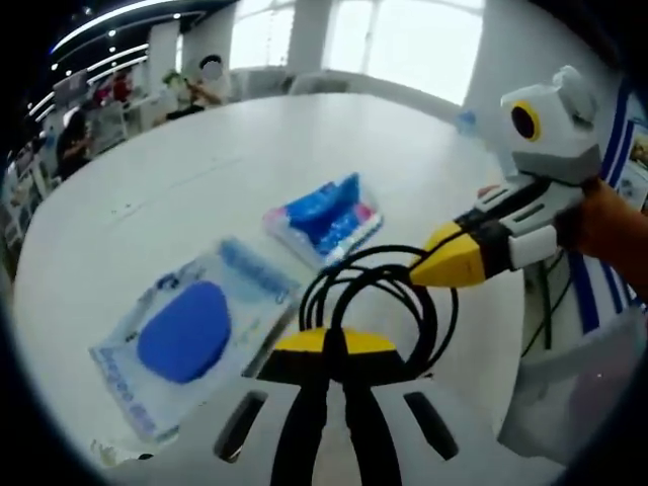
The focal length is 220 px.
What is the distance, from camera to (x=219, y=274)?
18.6cm

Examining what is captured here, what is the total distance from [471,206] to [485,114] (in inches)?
73.60

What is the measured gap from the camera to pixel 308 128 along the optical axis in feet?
1.831

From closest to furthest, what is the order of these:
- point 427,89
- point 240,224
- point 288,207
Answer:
point 240,224, point 288,207, point 427,89

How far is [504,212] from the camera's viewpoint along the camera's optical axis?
117mm

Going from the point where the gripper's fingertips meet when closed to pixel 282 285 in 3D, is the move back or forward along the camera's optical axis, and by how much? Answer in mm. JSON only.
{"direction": "forward", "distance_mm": 54}

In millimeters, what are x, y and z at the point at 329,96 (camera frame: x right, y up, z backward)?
(-19, 856, -1106)

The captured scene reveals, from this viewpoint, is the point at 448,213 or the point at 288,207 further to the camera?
the point at 448,213

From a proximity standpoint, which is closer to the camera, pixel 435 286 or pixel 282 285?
pixel 435 286

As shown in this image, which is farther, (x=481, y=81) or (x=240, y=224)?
(x=481, y=81)

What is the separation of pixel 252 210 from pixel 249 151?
0.207 metres

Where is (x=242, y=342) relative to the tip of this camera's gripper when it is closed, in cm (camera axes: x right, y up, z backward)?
(-7.3, -3.7, -2.9)

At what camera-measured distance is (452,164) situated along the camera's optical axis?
550 mm

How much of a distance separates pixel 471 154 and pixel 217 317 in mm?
995

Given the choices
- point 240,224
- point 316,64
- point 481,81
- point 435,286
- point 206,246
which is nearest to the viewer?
point 435,286

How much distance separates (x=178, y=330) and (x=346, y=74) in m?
2.706

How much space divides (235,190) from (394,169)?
1.037 ft

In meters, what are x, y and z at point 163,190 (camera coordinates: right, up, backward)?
(-0.291, 0.081, -0.279)

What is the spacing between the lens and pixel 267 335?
0.154 m

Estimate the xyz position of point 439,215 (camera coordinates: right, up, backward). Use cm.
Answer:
(18.2, 3.8, -33.2)

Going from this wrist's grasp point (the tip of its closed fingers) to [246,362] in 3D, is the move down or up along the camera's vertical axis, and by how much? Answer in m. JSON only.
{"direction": "down", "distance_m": 0.049}

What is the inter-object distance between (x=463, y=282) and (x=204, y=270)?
0.721ft

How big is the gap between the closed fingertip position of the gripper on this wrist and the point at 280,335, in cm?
6.8

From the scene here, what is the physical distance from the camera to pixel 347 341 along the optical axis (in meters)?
0.090

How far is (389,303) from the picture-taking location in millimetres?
203

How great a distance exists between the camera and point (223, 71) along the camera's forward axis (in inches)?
55.73

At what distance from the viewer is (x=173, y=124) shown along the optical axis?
574 mm
